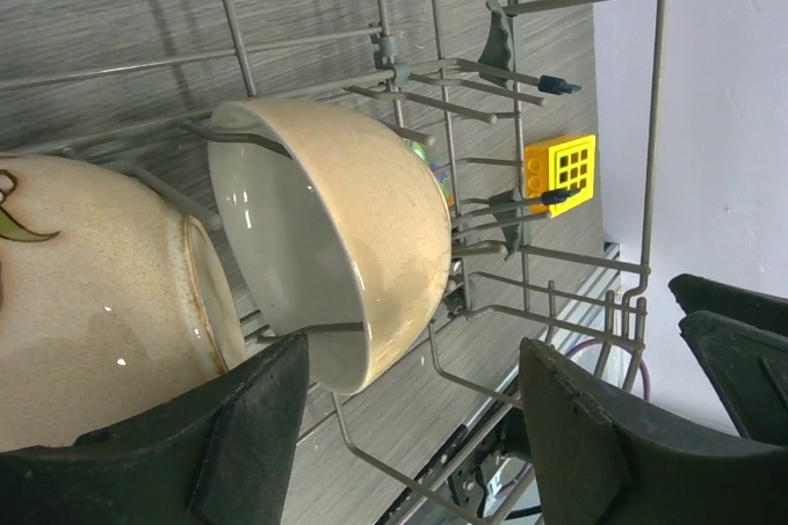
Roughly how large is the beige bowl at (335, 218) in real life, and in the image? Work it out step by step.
Actual span ≈ 9.5 cm
Edge pixels: (284, 100), (397, 358)
Span in the image = √((397 - 284)² + (358 - 100)²) = 282 px
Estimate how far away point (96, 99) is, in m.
0.20
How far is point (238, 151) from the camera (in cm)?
21.4
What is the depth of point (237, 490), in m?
0.09
